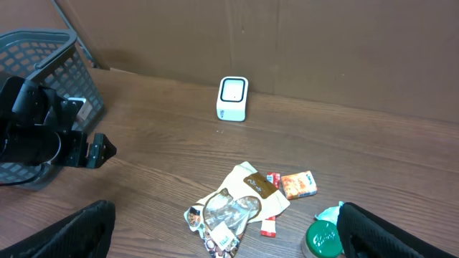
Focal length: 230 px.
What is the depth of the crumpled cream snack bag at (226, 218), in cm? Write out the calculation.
Actual size: about 20.6 cm
Opposite edges: (203, 240), (268, 180)
Size in pixels = sqrt((268 - 203)^2 + (240 - 180)^2) = 88 px
Depth = focal length * actual size / size in pixels = 230 * 20.6 / 88 = 53.8 cm
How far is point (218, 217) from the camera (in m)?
0.532
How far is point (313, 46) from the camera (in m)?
0.621
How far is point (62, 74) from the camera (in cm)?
63.0
